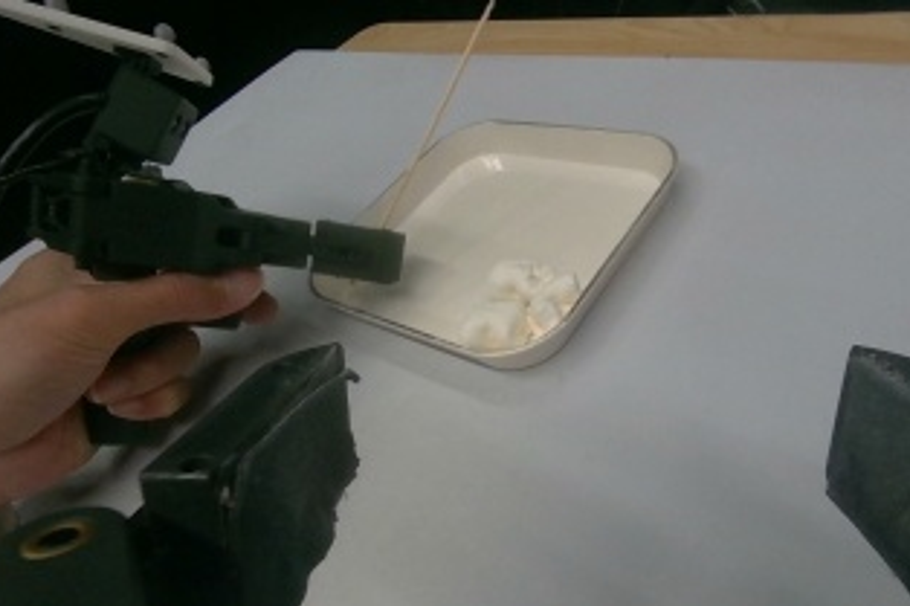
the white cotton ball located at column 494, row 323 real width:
2.6 cm
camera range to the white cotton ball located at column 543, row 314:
24.8 cm
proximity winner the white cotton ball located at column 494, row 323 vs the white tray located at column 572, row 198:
the white cotton ball
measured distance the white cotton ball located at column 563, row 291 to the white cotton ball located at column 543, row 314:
1.3 cm
